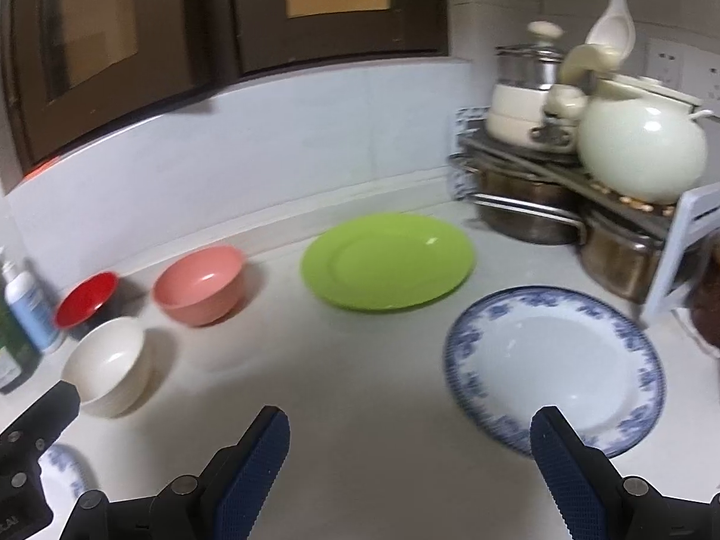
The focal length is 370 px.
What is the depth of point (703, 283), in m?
0.32
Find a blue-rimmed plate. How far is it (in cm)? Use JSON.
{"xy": [554, 366], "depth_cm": 31.5}
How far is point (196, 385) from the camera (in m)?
0.31
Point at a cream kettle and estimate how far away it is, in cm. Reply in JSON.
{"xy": [640, 145], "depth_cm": 26.1}
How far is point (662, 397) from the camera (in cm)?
26.1
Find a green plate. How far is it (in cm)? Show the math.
Location: (387, 261)
Opposite edges: (300, 262), (475, 262)
Apparent size = 475 − 300 = 175 px
Actual size ≈ 21.2 cm
Distance from the camera = focal length × actual size ÷ apparent size = 370 × 21.2 ÷ 175 = 44.8 cm
